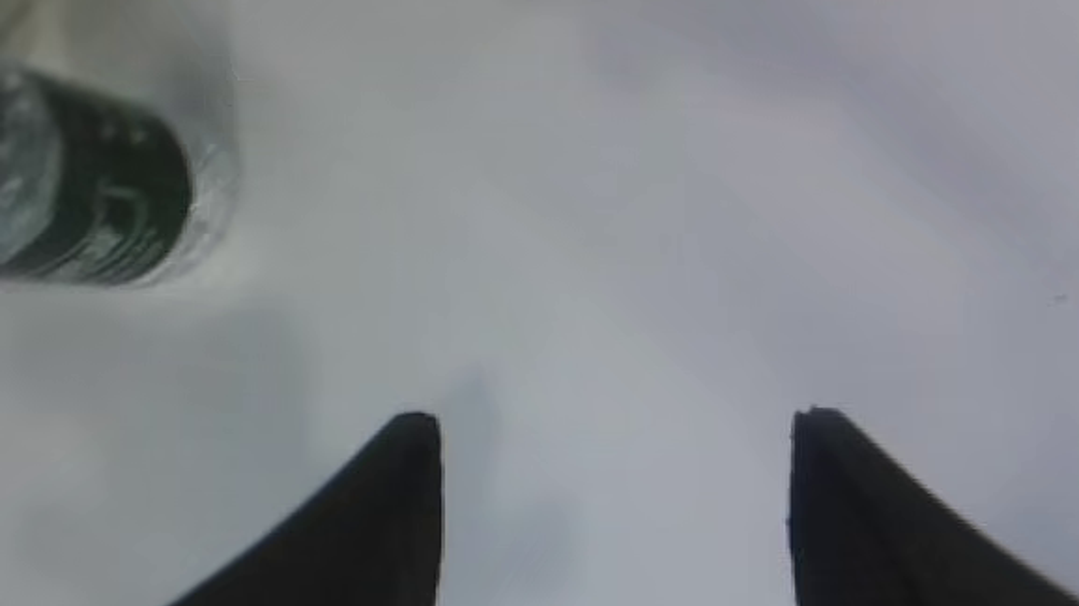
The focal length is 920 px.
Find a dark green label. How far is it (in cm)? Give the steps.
Position in the image: (122, 202)
Endpoints: (89, 281), (114, 102)
Span in pixels = √((114 - 89)² + (281 - 102)²) = 181 px
Actual span ≈ 5.2 cm
Distance from the camera = focal length · actual span / span in pixels = 920 · 5.2 / 181 = 26.4 cm
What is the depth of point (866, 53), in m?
0.282
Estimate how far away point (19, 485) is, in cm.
31.6
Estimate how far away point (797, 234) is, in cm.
28.0
